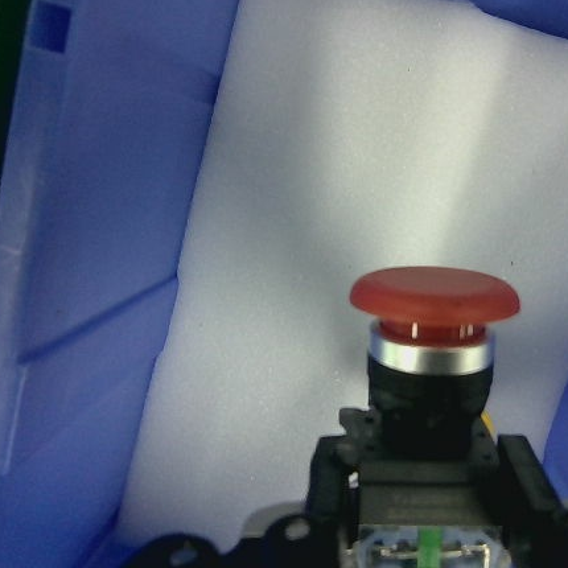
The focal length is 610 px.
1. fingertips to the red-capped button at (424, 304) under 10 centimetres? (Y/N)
Y.
